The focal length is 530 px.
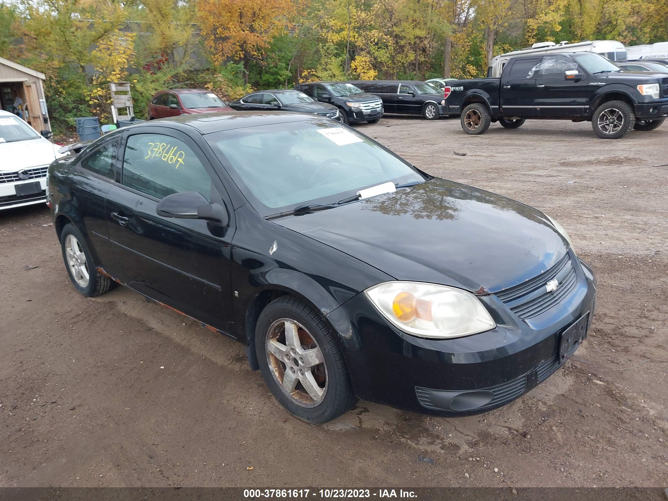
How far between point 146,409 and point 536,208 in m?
5.44

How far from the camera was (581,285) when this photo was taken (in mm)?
2988

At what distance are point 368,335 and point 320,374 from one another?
554 mm

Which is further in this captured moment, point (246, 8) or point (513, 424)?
point (246, 8)

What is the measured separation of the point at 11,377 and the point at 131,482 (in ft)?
5.16

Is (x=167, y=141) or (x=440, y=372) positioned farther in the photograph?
(x=167, y=141)

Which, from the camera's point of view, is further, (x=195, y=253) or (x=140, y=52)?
(x=140, y=52)

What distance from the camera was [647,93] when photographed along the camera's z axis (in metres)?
11.4

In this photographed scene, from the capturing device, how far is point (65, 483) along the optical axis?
104 inches

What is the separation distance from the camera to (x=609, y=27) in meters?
34.6

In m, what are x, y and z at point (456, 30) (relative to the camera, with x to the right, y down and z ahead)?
(7.45, -13.38, 32.28)

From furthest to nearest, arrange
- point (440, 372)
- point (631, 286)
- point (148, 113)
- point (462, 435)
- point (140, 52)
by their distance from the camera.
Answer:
point (140, 52), point (148, 113), point (631, 286), point (462, 435), point (440, 372)

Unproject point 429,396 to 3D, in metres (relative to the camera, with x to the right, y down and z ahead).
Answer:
(0.44, 0.68, 2.47)

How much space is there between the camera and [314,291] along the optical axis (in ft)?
8.66

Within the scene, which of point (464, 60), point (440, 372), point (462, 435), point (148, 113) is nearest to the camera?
point (440, 372)

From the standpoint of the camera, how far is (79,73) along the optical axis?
19.6m

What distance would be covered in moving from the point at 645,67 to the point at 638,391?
1793 centimetres

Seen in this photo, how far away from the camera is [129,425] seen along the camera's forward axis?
3053 mm

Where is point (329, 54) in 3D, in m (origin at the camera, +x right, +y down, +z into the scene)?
(-0.25, -11.34, 30.66)

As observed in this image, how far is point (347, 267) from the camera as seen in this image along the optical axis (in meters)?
2.59

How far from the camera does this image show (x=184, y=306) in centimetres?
356

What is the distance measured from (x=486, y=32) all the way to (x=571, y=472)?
37.1 meters

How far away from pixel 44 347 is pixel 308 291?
2.53 metres
